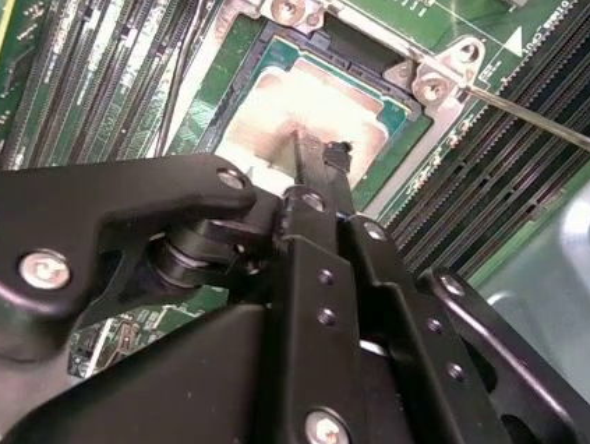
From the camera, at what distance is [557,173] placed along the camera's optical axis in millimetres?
176

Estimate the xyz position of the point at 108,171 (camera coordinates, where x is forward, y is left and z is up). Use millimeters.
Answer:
(94, 32, 9)

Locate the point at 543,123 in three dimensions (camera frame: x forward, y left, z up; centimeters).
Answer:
(12.1, -5.4, 2.2)

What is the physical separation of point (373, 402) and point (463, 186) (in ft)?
0.370

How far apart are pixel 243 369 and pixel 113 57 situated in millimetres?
106

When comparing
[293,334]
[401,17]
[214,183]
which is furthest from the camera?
[401,17]

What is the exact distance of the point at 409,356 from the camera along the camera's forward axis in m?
0.090

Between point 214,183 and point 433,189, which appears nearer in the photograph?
point 214,183

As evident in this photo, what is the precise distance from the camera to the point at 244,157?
0.545 ft

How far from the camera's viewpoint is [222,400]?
69 millimetres

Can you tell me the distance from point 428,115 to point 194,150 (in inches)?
2.80

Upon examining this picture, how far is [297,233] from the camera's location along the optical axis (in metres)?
0.107

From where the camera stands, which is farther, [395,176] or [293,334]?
[395,176]

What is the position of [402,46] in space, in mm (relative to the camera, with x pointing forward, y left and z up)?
(146, -28, 47)

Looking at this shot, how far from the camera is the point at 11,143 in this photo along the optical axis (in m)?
0.160

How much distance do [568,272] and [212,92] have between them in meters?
0.124

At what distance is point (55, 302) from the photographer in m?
0.065

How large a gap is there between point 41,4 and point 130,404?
0.108 metres

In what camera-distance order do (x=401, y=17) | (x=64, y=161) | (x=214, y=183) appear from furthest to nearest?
(x=64, y=161), (x=401, y=17), (x=214, y=183)

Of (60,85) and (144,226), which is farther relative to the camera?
(60,85)

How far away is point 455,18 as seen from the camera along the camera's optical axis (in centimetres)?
14.7

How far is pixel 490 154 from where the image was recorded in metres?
0.173

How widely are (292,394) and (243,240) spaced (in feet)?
0.160
